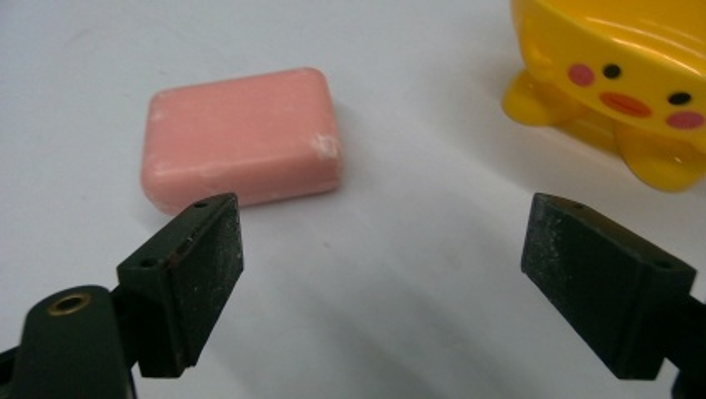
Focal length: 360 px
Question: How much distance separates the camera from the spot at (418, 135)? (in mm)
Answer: 172 millimetres

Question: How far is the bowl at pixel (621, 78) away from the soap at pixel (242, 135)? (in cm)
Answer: 13.5 centimetres

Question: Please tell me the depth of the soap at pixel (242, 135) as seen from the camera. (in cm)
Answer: 13.9 centimetres

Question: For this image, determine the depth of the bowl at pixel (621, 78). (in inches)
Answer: 4.7 inches

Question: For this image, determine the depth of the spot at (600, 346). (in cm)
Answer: 7.4 centimetres

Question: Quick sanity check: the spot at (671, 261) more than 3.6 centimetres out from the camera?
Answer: yes

